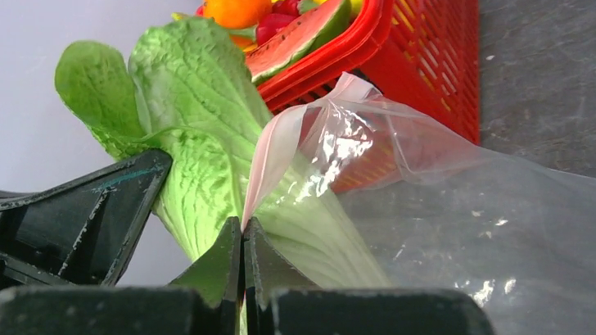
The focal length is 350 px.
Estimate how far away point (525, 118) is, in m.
0.36
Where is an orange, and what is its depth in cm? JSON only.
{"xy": [235, 4], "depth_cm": 34.5}
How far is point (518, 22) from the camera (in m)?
0.41
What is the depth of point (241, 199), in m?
0.16
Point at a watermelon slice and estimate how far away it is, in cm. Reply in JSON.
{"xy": [322, 23], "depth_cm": 27.7}
